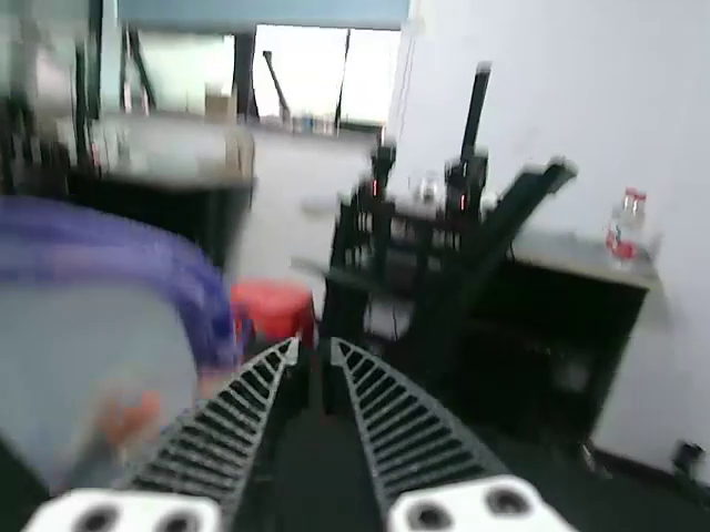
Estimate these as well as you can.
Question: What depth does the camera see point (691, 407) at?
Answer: About 164.7cm

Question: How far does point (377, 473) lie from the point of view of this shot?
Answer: About 8.7cm

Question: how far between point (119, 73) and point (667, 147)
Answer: About 268.6cm

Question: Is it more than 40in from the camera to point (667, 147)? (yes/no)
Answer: Yes

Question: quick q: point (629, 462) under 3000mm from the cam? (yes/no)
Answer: Yes

